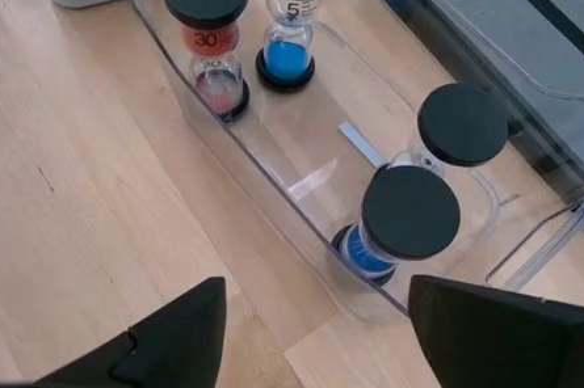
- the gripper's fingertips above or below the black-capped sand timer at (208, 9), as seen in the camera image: below
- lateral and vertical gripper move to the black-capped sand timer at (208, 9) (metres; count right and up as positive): -0.051, 0.083
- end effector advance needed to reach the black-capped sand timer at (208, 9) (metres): 0.156
